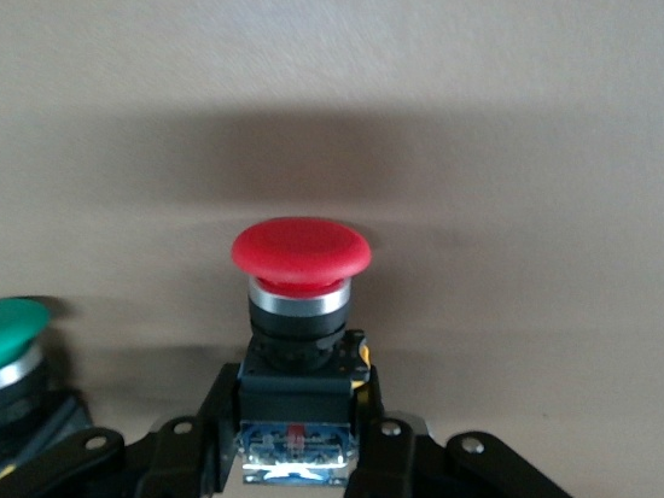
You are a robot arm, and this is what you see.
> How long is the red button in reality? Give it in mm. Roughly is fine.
Around 37 millimeters.
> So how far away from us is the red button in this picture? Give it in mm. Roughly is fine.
Around 121 millimeters.
